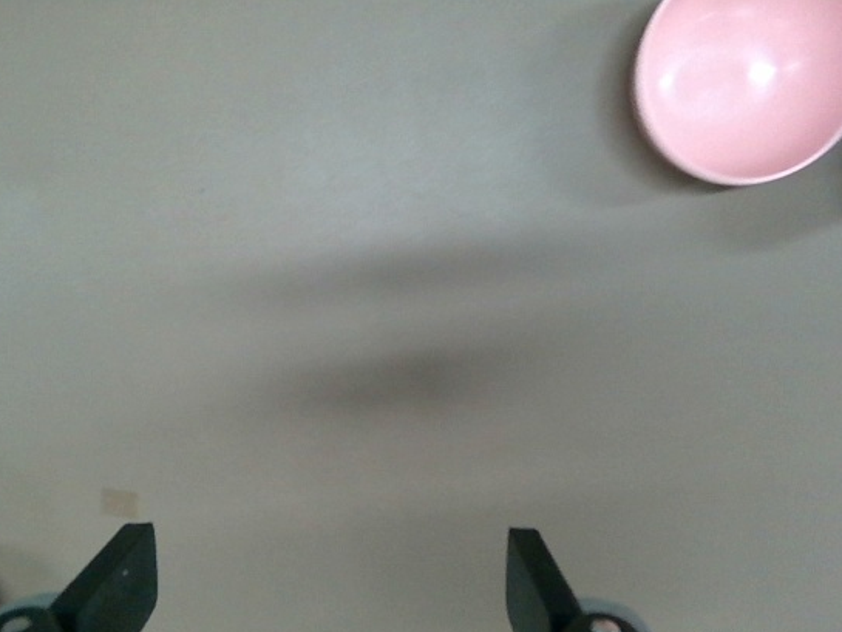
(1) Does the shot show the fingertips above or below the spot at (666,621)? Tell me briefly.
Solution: The fingertips appear above the spot at (666,621) in the shot.
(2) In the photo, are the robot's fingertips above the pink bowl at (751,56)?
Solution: No.
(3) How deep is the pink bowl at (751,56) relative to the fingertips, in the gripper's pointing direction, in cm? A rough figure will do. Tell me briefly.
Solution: Something like 24 centimetres.
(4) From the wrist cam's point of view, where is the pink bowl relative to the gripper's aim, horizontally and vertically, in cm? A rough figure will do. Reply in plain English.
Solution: Needs 26 centimetres right and 21 centimetres up to point at the pink bowl.
